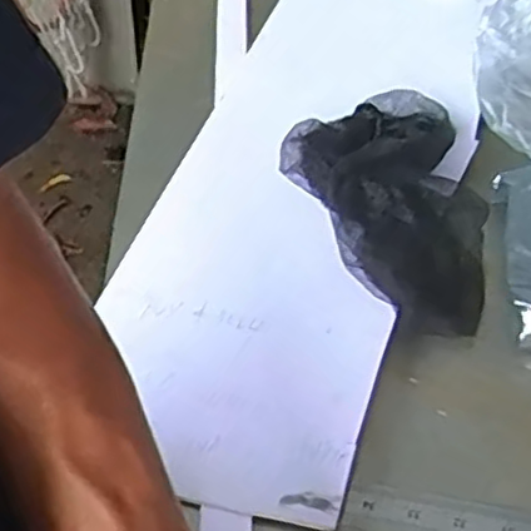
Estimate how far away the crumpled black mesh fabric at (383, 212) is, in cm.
57.9
